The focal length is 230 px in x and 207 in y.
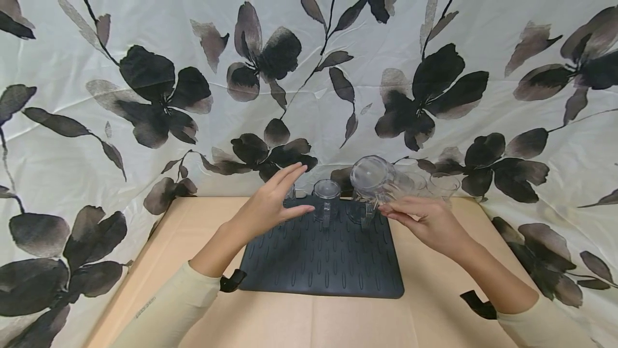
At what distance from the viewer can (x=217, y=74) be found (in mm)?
481

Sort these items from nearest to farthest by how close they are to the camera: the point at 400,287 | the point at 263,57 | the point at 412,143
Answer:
the point at 263,57 < the point at 400,287 < the point at 412,143

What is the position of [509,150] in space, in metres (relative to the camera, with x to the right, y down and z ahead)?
(0.519, -0.067, 0.589)

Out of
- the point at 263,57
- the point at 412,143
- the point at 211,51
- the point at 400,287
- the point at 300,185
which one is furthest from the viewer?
the point at 300,185

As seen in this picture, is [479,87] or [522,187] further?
[522,187]

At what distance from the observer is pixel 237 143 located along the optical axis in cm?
56.8

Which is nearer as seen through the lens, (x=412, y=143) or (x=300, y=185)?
(x=412, y=143)

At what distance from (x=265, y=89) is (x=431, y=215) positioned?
1.294 feet

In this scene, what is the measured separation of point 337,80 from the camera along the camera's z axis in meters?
0.477

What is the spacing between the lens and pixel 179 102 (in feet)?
1.785

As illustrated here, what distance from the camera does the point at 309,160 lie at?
0.645 meters

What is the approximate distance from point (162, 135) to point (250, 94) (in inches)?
10.68

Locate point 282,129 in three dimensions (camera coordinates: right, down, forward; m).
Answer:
(-0.069, -0.123, 0.562)

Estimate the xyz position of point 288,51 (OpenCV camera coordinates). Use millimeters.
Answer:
(-39, -244, 405)

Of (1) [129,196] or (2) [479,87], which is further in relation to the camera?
(1) [129,196]

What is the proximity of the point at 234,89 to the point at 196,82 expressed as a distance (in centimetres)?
10.8

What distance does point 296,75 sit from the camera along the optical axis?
0.448 meters

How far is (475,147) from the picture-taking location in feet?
1.967

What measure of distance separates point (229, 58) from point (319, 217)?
1.642ft

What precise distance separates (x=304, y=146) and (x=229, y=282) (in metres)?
0.384

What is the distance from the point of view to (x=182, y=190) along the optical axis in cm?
75.4

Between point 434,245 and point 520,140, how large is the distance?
1.466 feet

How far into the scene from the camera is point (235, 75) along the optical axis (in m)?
0.450
